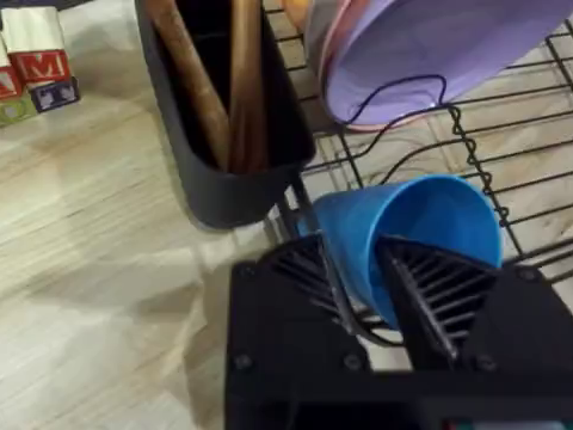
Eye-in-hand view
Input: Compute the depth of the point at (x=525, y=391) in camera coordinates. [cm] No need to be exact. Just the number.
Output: 11
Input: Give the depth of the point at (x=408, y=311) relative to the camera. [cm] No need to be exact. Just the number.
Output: 16
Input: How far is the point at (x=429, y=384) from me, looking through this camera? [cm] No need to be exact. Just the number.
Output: 11
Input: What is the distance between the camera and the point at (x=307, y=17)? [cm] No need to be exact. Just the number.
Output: 28
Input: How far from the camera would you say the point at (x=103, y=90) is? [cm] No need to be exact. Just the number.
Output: 31
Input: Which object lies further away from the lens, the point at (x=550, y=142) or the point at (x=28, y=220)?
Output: point at (x=550, y=142)
